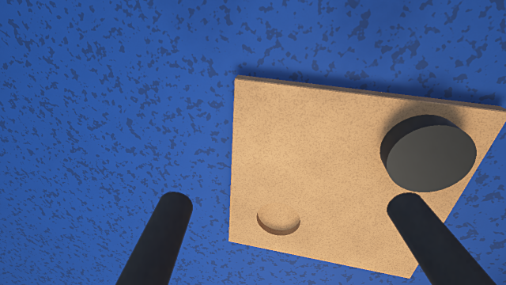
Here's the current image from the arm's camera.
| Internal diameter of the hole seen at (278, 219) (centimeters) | 3.0cm |
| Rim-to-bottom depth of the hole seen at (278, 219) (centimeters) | 0.5cm |
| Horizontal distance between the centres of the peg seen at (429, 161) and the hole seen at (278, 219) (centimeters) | 9.5cm |
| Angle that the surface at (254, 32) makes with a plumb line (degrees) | 90° |
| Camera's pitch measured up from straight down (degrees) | 30° |
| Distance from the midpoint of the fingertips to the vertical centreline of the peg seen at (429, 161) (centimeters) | 6.5cm |
